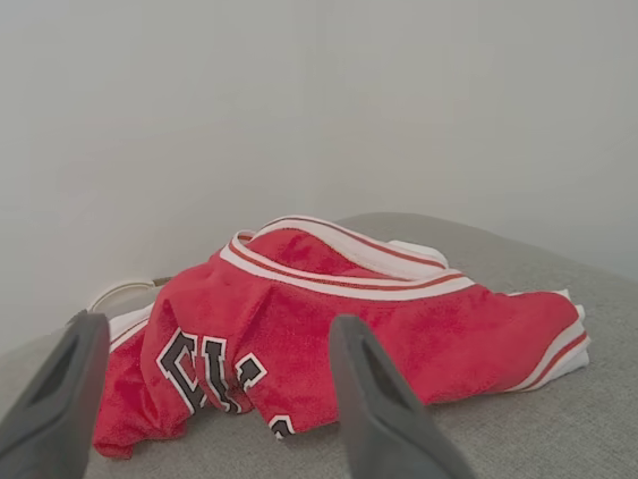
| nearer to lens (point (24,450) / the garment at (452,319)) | point (24,450) |
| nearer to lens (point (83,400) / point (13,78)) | point (83,400) |
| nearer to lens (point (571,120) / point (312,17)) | point (571,120) |
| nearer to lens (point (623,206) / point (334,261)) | point (334,261) |
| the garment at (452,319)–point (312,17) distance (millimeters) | 603 |
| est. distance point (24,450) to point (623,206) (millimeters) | 579 |
